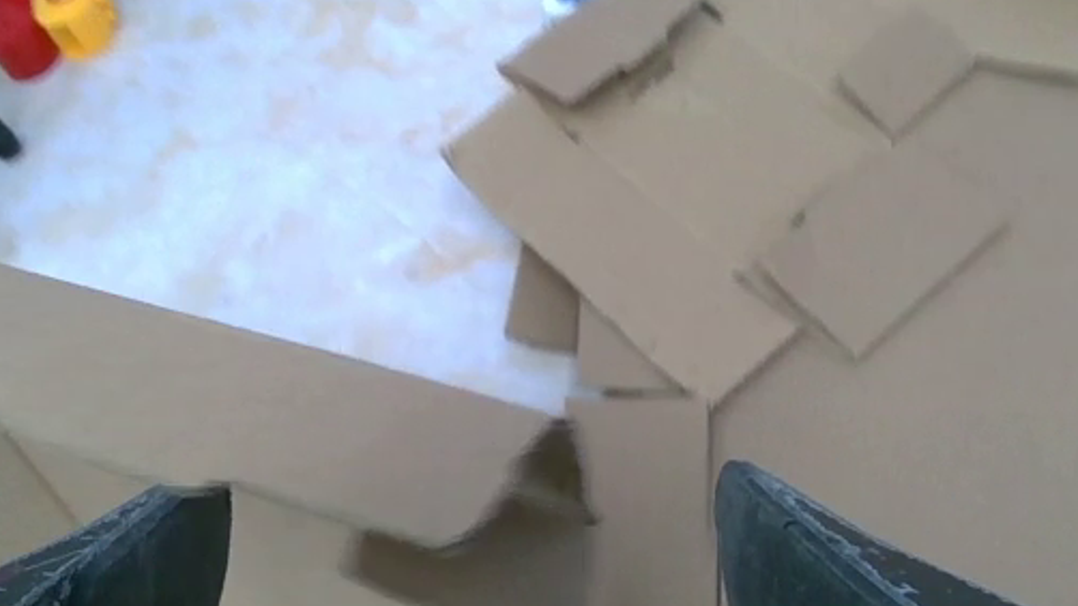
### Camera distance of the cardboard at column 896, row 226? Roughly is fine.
40 centimeters.

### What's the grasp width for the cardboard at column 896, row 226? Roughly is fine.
It's about 6 centimeters across.

